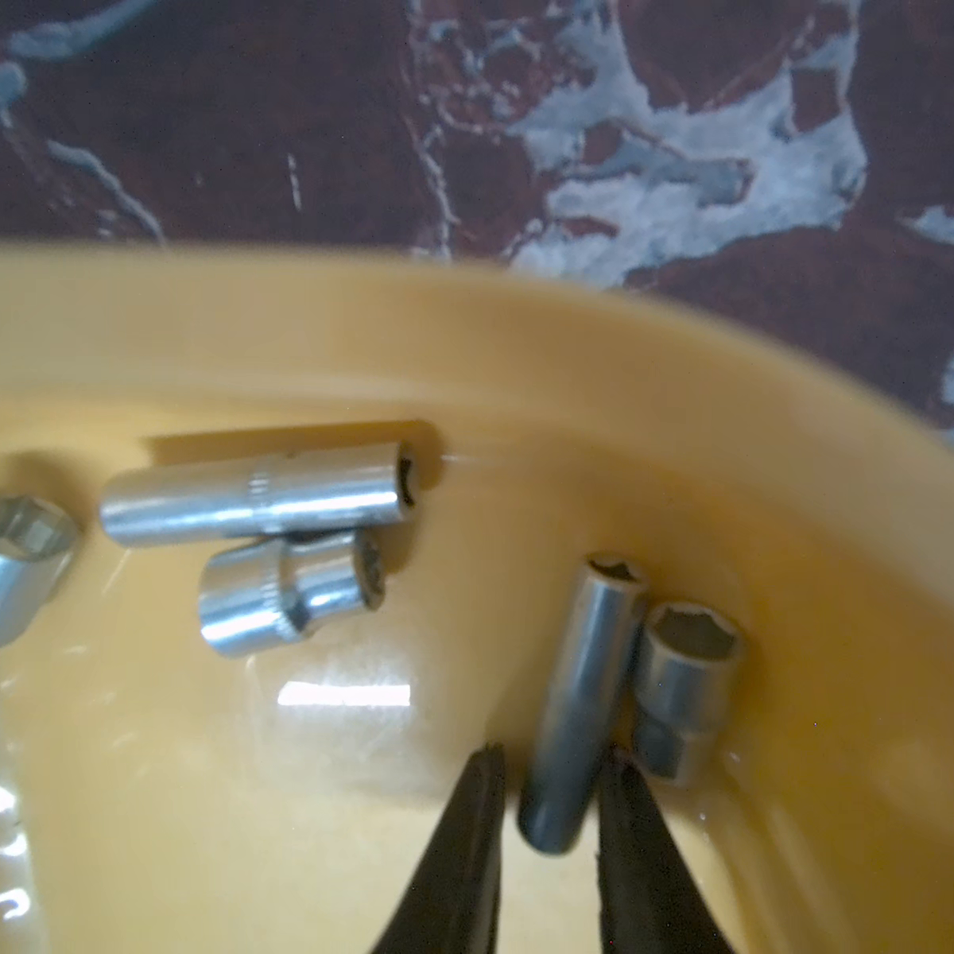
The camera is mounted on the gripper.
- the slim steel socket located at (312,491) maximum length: 50 millimeters
